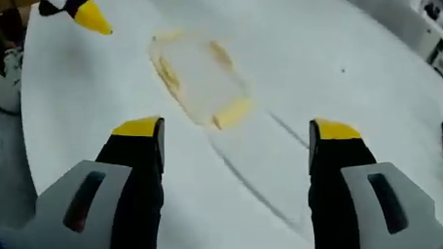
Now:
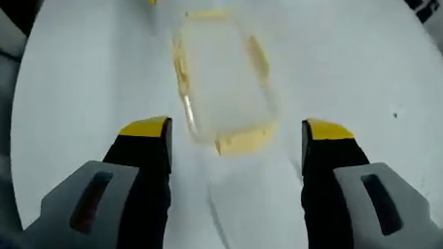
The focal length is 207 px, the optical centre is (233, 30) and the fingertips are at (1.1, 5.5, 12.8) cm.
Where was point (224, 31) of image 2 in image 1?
[188, 44]
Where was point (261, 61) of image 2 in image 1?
[227, 57]
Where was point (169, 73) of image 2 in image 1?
[158, 82]
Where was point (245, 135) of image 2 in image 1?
[232, 110]
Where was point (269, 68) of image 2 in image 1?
[233, 63]
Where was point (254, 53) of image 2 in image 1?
[218, 54]
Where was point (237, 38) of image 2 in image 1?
[200, 47]
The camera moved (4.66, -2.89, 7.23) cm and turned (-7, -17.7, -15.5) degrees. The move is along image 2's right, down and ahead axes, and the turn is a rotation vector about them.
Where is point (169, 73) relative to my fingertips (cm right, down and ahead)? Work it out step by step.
Same point in image 1: (158, 82)
Lens distortion: too large to triangulate
Depth ~ 23.4 cm
Right of the camera ~ -7.5 cm
Down from the camera ~ 5.1 cm
From the fingertips = (right, down, depth) - fingertips = (-7.5, 5.1, 23.4) - (1.1, 5.5, 12.8) = (-8.6, -0.4, 10.6) cm
If I closed now, would that point be between the fingertips? no
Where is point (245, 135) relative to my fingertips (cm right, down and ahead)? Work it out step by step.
Same point in image 1: (232, 110)
Lens distortion: too large to triangulate
Depth ~ 20.3 cm
Right of the camera ~ 1.3 cm
Down from the camera ~ 11.3 cm
From the fingertips = (right, down, depth) - fingertips = (1.3, 11.3, 20.3) - (1.1, 5.5, 12.8) = (0.2, 5.8, 7.5) cm
If I closed now, would that point be between the fingertips? no
